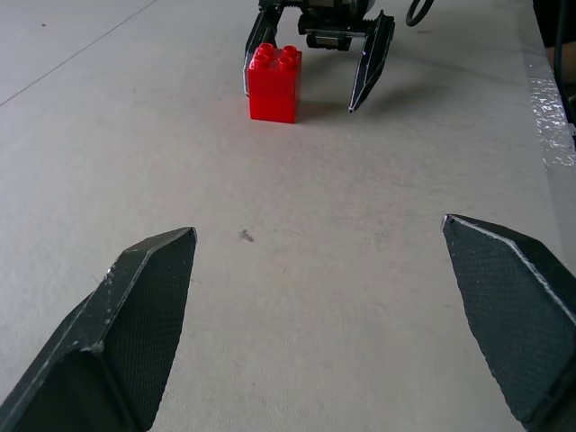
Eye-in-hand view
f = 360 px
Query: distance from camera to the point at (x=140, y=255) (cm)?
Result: The camera is 7.4 cm from the point at (x=140, y=255).
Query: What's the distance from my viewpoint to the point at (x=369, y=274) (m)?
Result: 0.168 m.
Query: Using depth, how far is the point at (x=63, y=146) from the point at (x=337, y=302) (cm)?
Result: About 19.9 cm, straight-line.
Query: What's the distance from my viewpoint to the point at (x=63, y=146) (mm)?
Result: It's roughly 227 mm from the lens.
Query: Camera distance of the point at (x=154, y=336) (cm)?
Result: Its depth is about 7.3 cm.
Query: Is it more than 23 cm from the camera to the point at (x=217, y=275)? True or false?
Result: False
